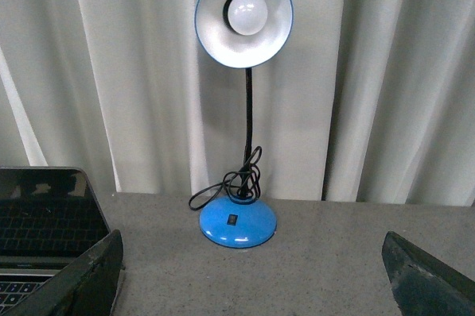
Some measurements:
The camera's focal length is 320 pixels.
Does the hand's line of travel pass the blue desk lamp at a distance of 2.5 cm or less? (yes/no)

no

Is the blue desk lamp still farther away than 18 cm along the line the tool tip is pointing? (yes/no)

yes

